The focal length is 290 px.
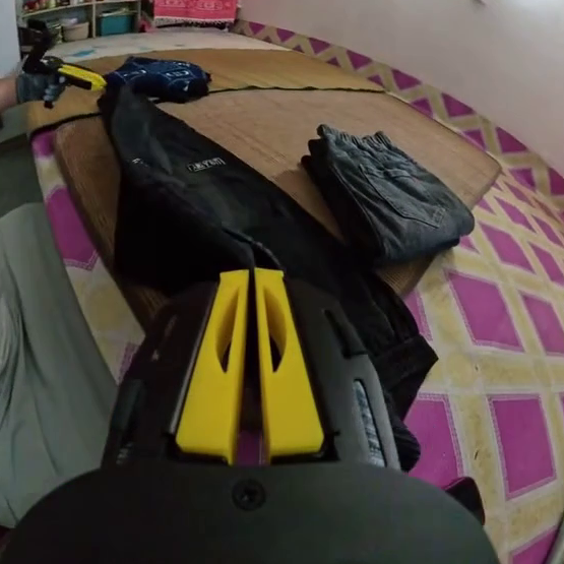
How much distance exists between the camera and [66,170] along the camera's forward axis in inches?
20.77

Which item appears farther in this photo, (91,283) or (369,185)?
(369,185)

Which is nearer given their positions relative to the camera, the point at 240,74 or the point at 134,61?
the point at 134,61

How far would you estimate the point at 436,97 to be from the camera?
1.677 metres

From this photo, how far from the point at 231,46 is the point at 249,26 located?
99.7 centimetres

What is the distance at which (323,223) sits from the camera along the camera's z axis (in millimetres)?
598

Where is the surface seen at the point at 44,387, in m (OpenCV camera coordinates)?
(-0.413, 0.191, 0.381)

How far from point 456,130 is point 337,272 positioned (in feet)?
6.474

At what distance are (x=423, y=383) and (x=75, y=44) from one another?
326.0cm

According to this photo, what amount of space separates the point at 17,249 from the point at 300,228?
69.4cm

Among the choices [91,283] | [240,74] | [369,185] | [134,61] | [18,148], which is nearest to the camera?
[91,283]

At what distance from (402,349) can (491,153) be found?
1.982 meters

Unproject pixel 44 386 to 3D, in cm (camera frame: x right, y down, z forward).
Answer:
(-41.3, 19.0, 38.1)

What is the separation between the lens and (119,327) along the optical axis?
361 mm

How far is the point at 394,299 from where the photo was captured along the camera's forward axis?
0.492 meters

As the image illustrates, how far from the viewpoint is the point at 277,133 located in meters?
0.841

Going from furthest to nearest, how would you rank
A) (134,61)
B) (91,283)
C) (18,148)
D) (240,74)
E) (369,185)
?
(18,148) > (240,74) > (134,61) > (369,185) > (91,283)

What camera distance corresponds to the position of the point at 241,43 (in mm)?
2022

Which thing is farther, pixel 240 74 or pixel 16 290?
pixel 240 74

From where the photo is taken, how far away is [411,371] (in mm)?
416

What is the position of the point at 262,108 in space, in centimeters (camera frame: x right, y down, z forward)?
(-6.3, -64.8, 96.4)

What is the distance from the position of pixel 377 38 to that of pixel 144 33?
7.340 feet

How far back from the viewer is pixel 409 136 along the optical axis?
1.193 meters
